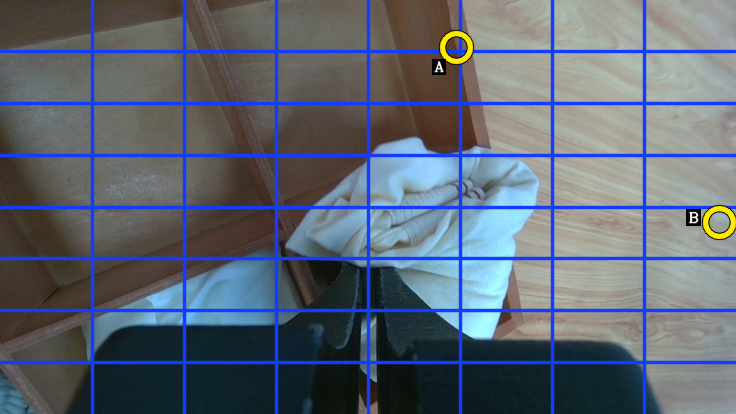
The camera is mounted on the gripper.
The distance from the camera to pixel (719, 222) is 33.4 centimetres.
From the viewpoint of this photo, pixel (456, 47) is 14.1 centimetres away.
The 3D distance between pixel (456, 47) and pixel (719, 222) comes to 34.9 centimetres.
